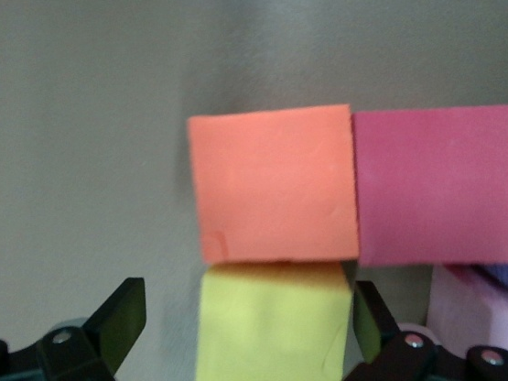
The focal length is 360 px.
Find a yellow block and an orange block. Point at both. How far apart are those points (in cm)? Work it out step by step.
Yellow block: pixel (273, 325), depth ≈ 13.9 cm
Orange block: pixel (275, 179), depth ≈ 13.7 cm
Offset in the image plane ≈ 5.8 cm
Depth offset = 13.9 − 13.7 = 0.2 cm
Distance = √(offset in the image plane² + depth offset²) = √(5.8² + 0.2²) = 5.8 cm
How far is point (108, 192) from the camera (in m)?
0.204
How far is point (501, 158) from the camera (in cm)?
13.0
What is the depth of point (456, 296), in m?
0.161
